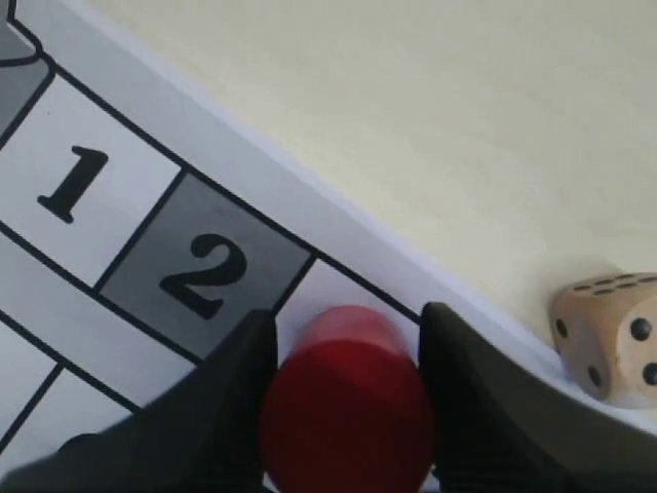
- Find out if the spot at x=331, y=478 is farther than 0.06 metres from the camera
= yes
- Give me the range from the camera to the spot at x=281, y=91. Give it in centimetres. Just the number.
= 15.2
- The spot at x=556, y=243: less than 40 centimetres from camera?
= yes
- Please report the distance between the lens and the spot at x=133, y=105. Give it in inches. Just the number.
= 5.9
